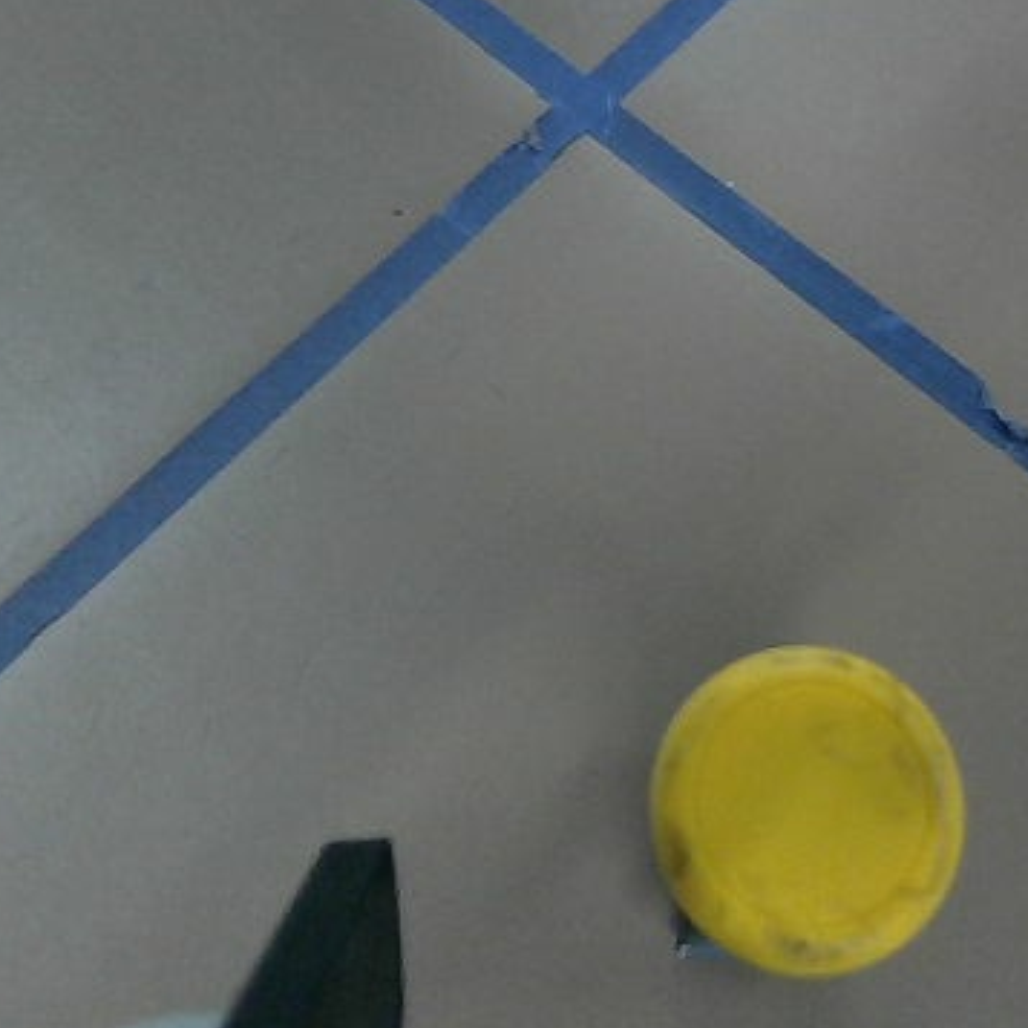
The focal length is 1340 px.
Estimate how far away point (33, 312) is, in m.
0.27
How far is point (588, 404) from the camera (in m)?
0.27
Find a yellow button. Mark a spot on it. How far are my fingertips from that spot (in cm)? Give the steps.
Where the fingertips would meet: at (796, 869), depth ≈ 16.0 cm
Yellow button: at (810, 807), depth ≈ 19.0 cm
Ahead = object depth − fingertip depth = 19.0 − 16.0 = 3.0 cm
Right of the fingertips ≈ 0.4 cm
Down from the fingertips ≈ 0.2 cm
Total distance = √(ahead² + right² + down²) = √(3.0² + 0.4² + 0.2²) = 3.0 cm
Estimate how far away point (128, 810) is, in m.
0.24
